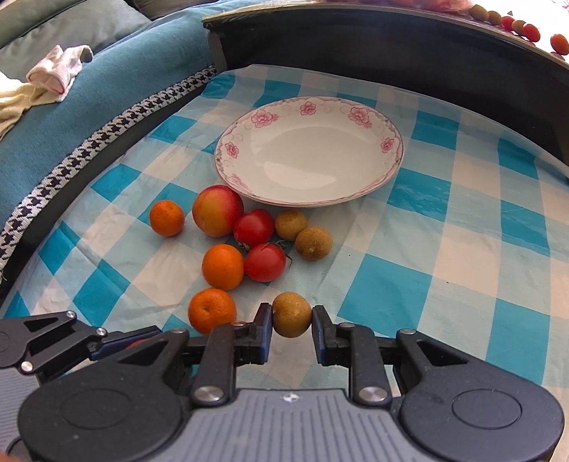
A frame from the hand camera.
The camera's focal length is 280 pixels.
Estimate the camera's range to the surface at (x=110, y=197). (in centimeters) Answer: 29.7
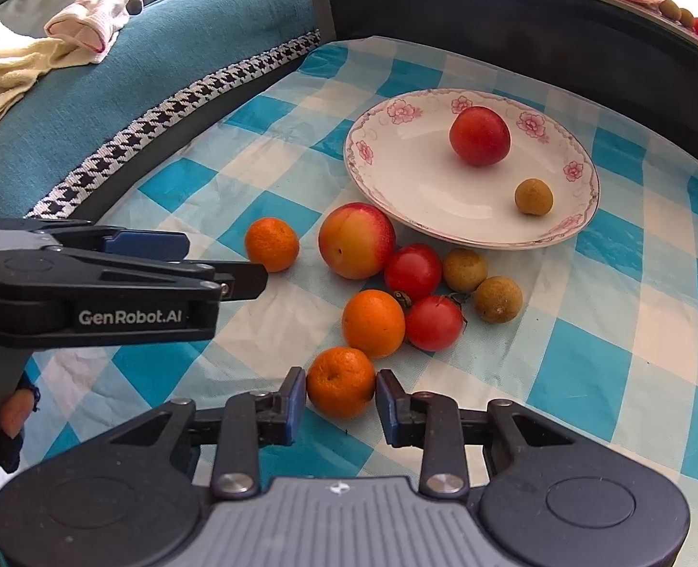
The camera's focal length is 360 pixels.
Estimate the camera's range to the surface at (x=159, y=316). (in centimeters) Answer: 10.2
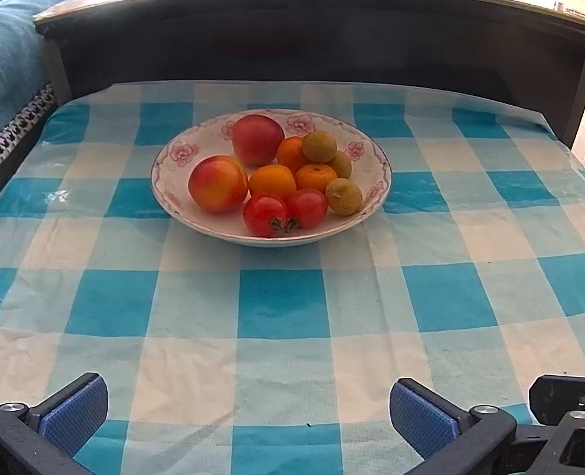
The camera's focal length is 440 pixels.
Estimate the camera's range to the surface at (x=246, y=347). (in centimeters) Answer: 25.5
